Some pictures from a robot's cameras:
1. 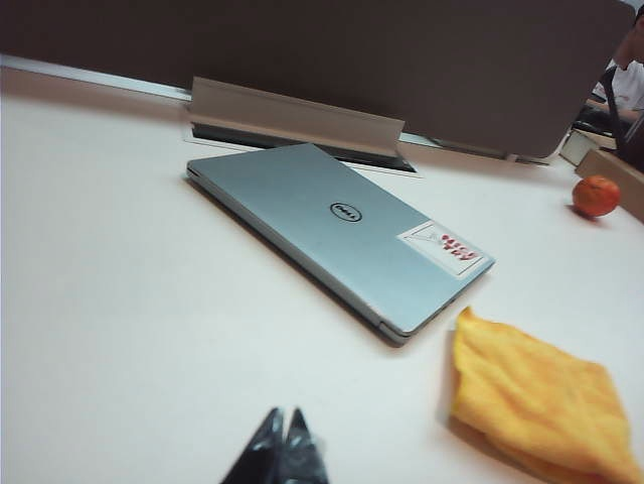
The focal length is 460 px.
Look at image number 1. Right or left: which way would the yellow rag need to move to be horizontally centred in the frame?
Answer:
Left.
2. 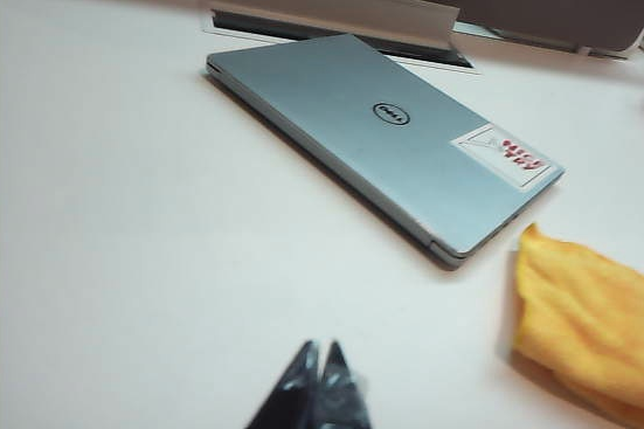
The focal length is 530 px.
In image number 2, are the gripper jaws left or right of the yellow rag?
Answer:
Left.
